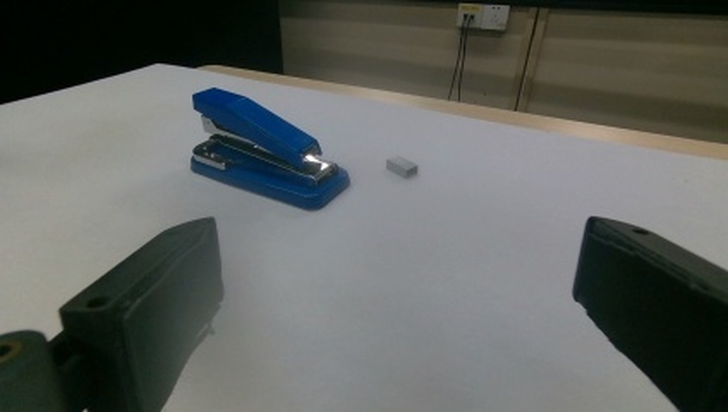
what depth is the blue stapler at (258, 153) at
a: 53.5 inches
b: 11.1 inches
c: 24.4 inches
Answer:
b
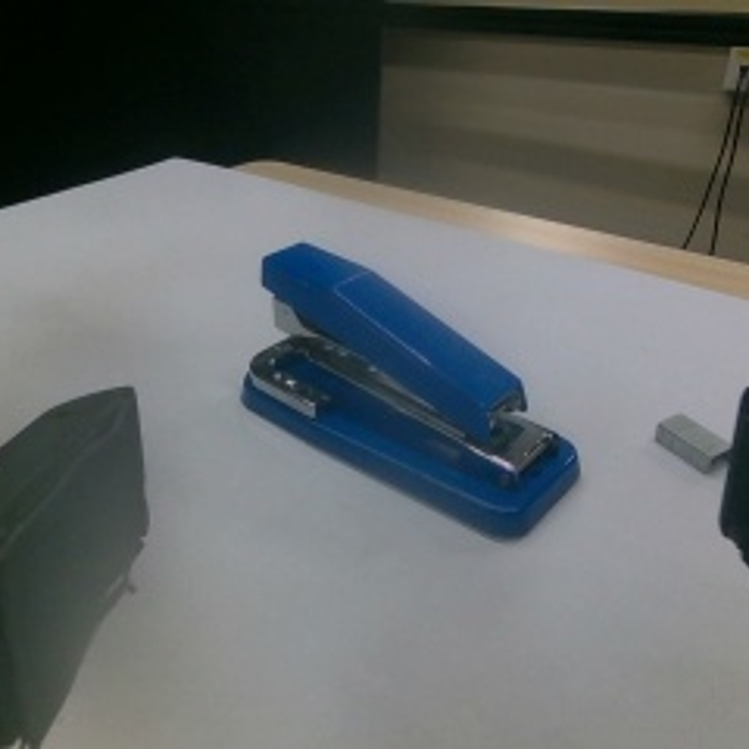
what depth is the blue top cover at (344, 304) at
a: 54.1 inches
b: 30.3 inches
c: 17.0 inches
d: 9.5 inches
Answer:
d
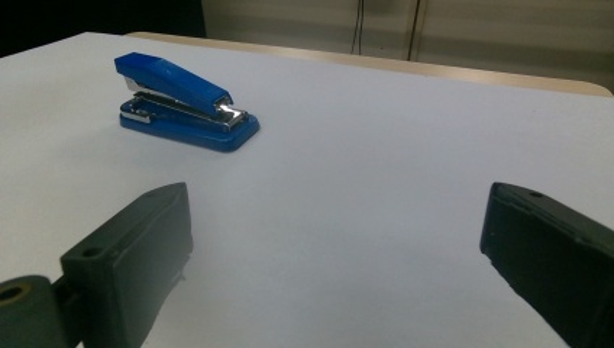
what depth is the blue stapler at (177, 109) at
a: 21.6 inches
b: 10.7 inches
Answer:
b
